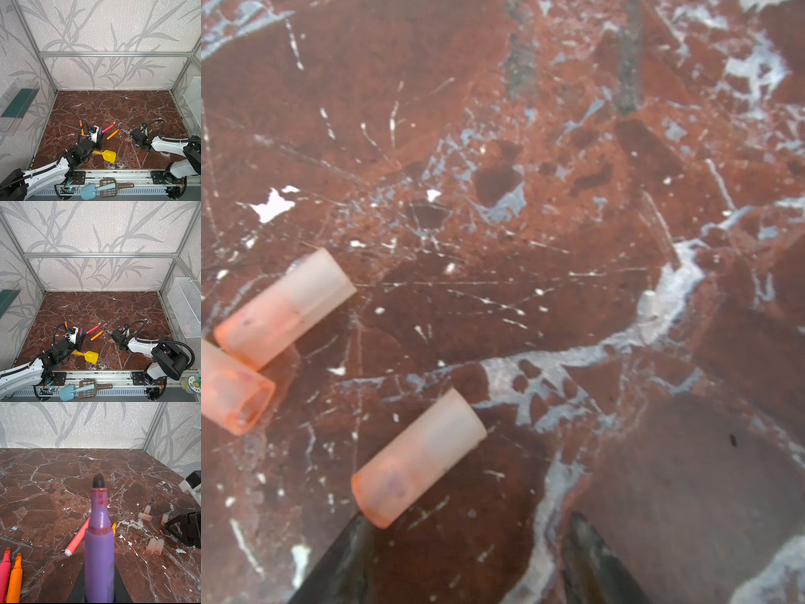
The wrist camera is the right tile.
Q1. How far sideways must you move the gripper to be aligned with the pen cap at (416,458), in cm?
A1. Left by 1.2 centimeters

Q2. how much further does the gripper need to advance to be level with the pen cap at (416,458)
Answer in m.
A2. 0.013 meters

